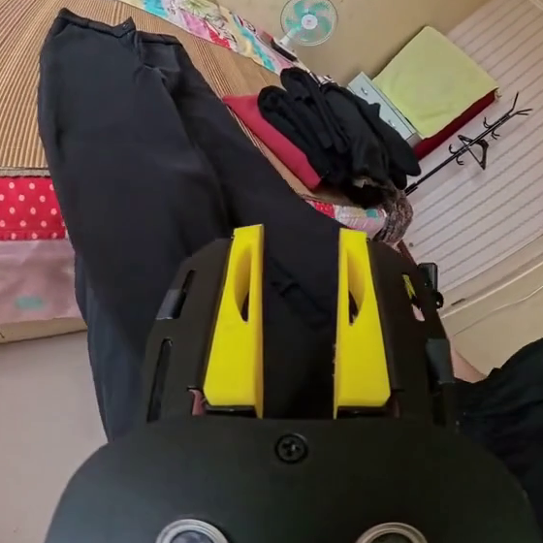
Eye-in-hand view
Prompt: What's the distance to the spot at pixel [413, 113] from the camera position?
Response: roughly 224 cm

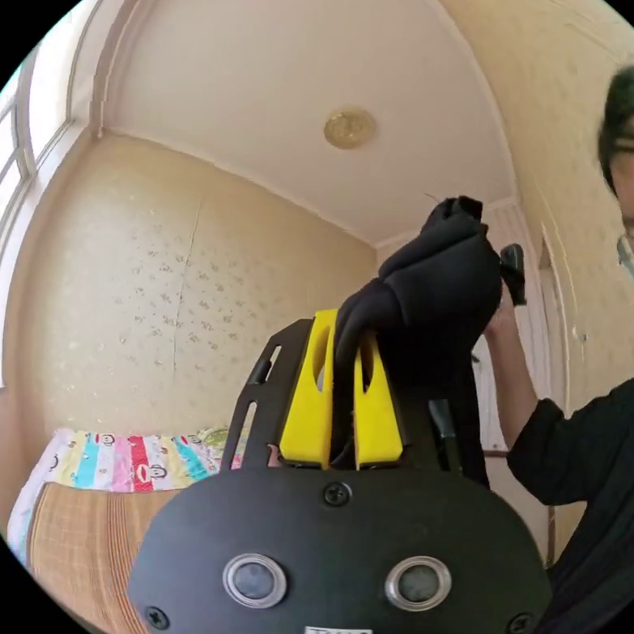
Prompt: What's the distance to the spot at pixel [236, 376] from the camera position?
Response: roughly 219 cm

